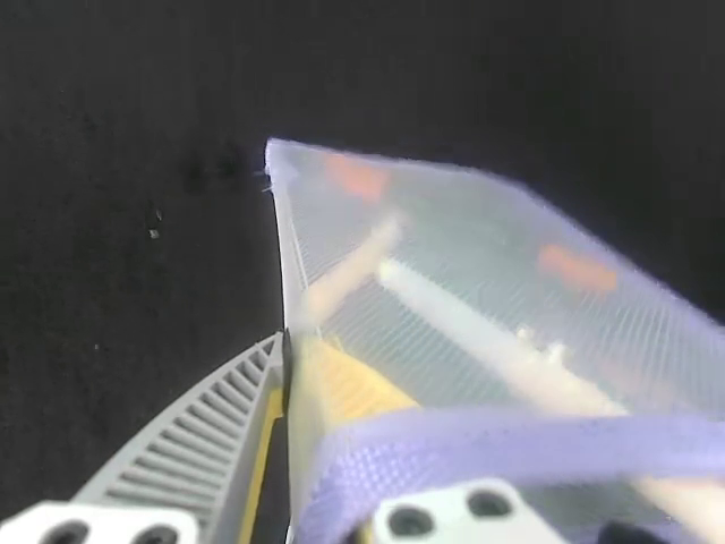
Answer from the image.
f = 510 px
[request] Which of the surface at <133, 77> and the pouch @ <476, 295> is the camera farther from?
[reply] Out of the surface at <133, 77> and the pouch @ <476, 295>, the one further from the camera is the surface at <133, 77>.
[request] Guess how far the surface at <656, 91> is from the lens. (in cm)
[reply] Looking through the camera, the surface at <656, 91> is about 31.9 centimeters away.
[request] Is the separation between the surface at <113, 292> and the camera under 10 centimeters?
[reply] nope
[request] What's the z-distance of the surface at <44, 363> from the camera? (in cm)
[reply] The surface at <44, 363> sits 27.1 centimeters from the camera.
[request] Estimate the camera's range to the surface at <423, 39>. (in cm)
[reply] Measured from the camera, the surface at <423, 39> is 30.7 centimeters away.
[request] Tell me the distance between the pouch @ <476, 295> and the surface at <423, 39>. (in cm)
[reply] distance from the pouch @ <476, 295> to the surface at <423, 39> is roughly 17.1 centimeters
